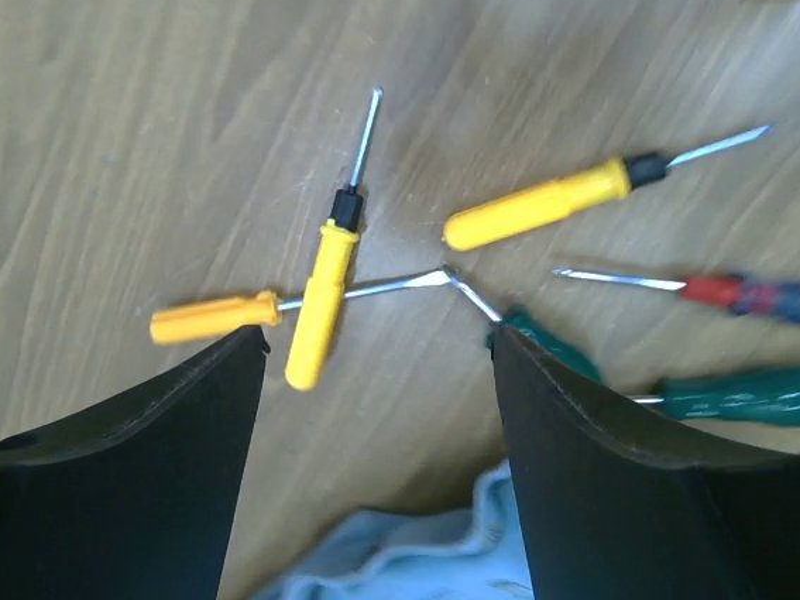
the larger yellow handle at pixel (531, 208) aperture needed - 0.017 meters
the larger yellow handle at pixel (531, 208) overall length - 0.081 meters
point-to-point distance the larger yellow handle at pixel (531, 208)–the blue cloth at pixel (462, 554) - 0.156 meters
